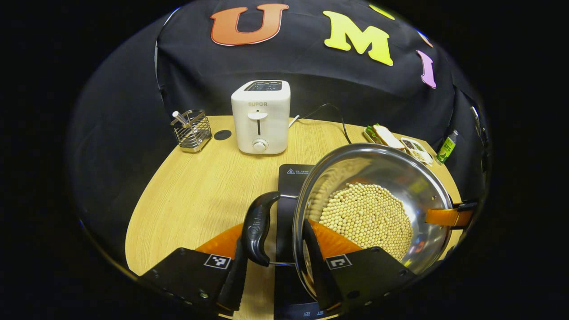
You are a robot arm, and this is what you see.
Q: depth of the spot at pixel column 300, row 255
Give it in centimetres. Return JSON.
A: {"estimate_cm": 8.3}
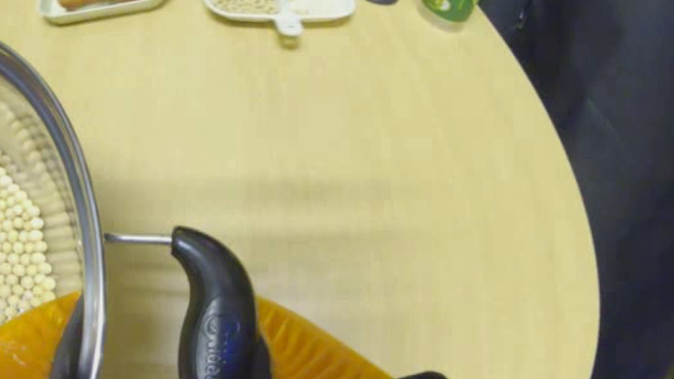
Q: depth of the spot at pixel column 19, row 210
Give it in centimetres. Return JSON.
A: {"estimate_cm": 14.7}
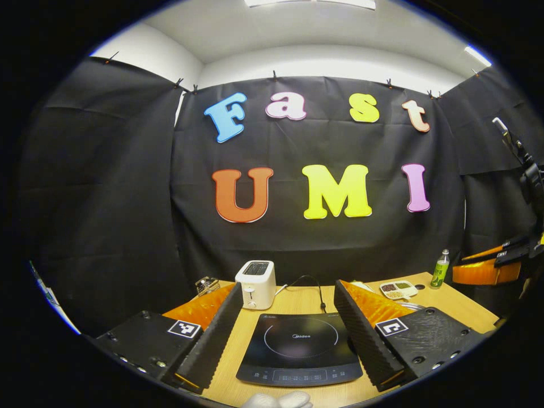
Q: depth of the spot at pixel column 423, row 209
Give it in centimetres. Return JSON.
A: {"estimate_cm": 71.8}
